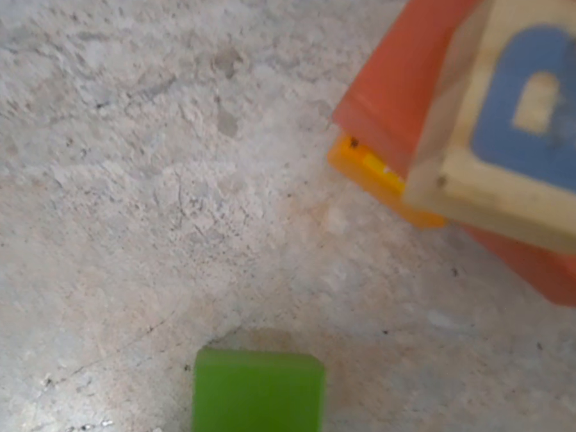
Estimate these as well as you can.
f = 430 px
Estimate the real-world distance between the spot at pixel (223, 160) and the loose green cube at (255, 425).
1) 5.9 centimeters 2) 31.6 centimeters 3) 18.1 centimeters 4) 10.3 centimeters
1

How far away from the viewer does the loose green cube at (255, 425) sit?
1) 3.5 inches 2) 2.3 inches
1

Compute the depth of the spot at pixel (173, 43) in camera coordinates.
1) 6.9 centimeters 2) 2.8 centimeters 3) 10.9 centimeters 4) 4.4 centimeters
3

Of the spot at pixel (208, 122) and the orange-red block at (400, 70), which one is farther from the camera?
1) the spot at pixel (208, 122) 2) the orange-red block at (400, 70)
1

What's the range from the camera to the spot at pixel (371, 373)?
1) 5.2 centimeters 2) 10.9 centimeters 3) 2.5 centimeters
2

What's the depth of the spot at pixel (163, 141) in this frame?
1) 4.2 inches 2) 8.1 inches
1

